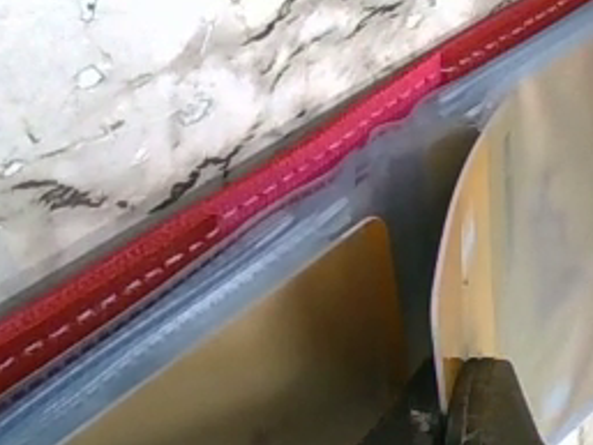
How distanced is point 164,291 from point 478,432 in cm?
4.2

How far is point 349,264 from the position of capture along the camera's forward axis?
0.467ft

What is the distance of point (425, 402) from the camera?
0.393 ft

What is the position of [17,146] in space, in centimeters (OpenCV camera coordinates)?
(-2.7, -0.8, 10.8)

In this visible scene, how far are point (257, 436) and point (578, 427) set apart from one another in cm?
11.4

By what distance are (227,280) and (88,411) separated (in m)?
0.022

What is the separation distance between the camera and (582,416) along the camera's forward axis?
0.690 feet

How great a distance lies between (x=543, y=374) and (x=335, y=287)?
0.210ft

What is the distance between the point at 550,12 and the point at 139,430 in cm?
9.0

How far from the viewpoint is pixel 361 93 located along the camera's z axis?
0.138 m

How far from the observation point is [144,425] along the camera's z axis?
124 millimetres

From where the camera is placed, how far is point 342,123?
5.37 inches

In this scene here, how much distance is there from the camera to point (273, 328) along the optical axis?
0.135 meters

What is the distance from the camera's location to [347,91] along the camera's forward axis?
0.447 ft

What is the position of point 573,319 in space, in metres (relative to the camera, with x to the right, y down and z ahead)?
(0.054, 0.019, 0.188)

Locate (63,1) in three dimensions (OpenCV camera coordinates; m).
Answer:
(-0.022, -0.022, 0.106)

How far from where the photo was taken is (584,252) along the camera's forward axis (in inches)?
7.22
